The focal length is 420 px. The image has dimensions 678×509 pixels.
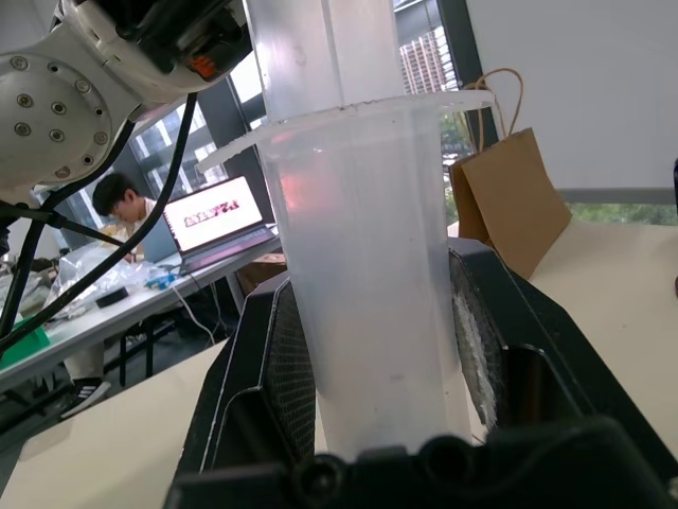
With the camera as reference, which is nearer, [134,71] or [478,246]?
[478,246]

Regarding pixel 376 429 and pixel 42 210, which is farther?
pixel 42 210

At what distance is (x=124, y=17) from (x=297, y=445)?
0.172m

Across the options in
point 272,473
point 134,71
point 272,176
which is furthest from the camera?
point 134,71

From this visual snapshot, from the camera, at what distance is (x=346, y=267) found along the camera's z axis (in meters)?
0.079

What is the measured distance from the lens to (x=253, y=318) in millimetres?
75

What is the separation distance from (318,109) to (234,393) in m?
0.052

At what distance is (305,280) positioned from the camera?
83mm

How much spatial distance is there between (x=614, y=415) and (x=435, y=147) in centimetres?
5.2

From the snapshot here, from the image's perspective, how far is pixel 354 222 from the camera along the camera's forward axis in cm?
7.7

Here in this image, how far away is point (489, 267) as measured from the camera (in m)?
0.076

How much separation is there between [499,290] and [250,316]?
0.043m

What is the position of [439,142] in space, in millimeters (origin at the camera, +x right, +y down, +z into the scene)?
(20, -22, 80)

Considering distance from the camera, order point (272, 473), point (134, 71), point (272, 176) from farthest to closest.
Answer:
point (134, 71)
point (272, 176)
point (272, 473)

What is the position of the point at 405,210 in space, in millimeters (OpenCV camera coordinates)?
(13, -8, 77)

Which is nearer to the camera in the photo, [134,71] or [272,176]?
[272,176]

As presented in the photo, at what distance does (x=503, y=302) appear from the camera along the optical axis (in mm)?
67

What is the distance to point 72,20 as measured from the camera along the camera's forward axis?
6.74 inches

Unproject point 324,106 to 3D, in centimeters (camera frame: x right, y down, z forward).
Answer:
(-0.2, -2.8, 7.8)

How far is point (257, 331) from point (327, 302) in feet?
0.054

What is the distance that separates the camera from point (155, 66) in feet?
0.579

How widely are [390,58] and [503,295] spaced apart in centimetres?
4.8

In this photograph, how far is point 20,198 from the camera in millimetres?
195
